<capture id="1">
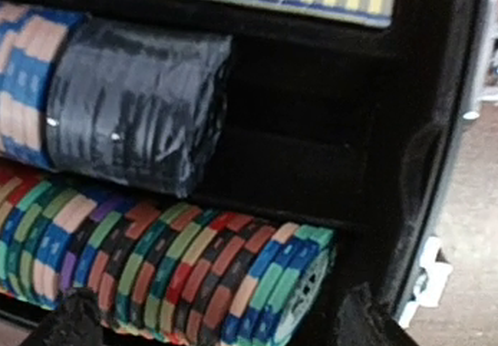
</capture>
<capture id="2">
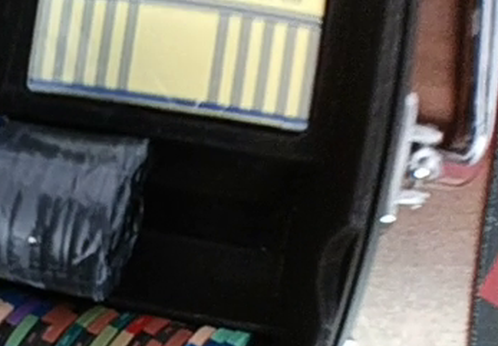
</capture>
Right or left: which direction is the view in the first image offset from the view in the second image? left
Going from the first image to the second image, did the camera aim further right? yes
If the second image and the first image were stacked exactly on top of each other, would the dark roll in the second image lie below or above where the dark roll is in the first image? below
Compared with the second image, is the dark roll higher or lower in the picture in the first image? higher
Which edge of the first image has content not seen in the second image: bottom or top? bottom
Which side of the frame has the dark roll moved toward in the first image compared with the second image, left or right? right
